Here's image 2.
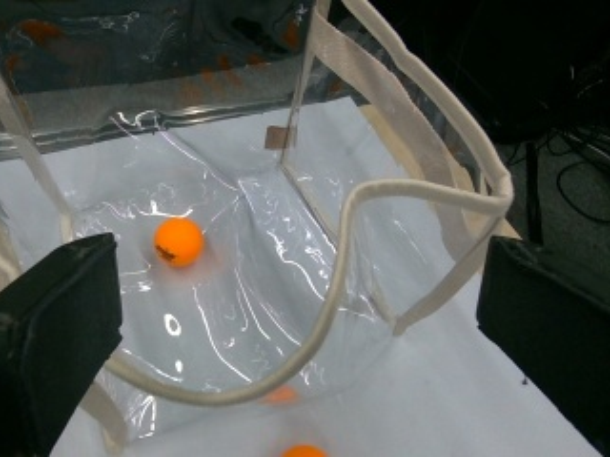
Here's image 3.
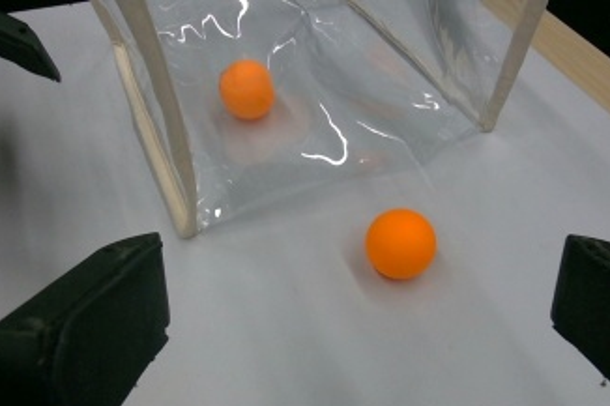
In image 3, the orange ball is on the right.
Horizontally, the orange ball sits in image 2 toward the left.
